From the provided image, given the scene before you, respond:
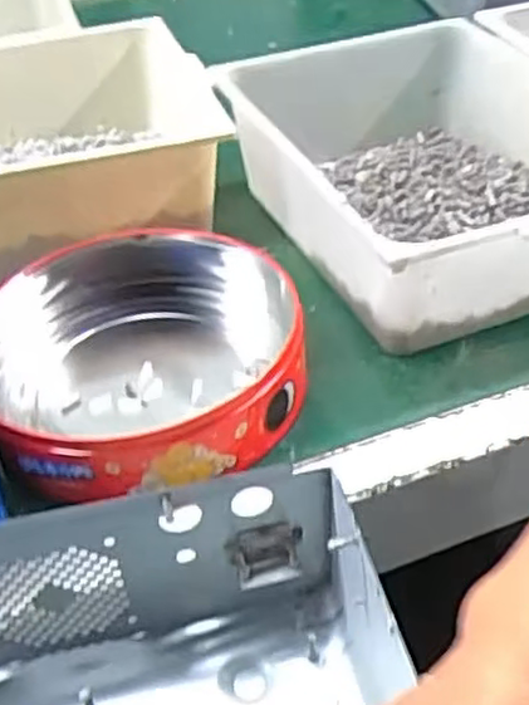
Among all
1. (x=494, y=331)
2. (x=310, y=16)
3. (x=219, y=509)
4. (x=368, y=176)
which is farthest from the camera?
(x=310, y=16)

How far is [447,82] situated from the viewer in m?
0.880

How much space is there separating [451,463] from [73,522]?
26.9cm

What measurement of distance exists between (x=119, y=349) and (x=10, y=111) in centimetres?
37.3

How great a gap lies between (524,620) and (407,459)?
0.312 m

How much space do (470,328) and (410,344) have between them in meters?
0.054

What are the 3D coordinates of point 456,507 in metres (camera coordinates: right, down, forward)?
(0.146, 0.118, 0.610)

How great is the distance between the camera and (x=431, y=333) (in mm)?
658

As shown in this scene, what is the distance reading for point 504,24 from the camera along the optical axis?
0.856 m

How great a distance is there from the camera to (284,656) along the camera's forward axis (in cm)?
45.4

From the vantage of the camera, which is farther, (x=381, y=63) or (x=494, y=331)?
(x=381, y=63)

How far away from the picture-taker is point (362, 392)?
0.636 m

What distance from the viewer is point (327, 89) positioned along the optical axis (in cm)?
87.8

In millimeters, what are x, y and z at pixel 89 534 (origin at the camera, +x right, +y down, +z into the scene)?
(-89, 94, 418)

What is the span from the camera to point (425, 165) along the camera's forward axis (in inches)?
33.19

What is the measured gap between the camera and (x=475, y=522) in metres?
0.613

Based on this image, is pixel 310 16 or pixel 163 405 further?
pixel 310 16

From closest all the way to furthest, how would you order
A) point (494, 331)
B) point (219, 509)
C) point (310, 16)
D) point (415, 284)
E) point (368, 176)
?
point (219, 509) → point (415, 284) → point (494, 331) → point (368, 176) → point (310, 16)

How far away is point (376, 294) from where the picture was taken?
1.998 ft

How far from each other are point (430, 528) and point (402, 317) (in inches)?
6.33

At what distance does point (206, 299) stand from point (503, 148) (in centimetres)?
34.3

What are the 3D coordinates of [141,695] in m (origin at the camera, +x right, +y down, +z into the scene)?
(-0.069, 0.191, 0.444)

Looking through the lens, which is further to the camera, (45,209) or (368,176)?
(368,176)
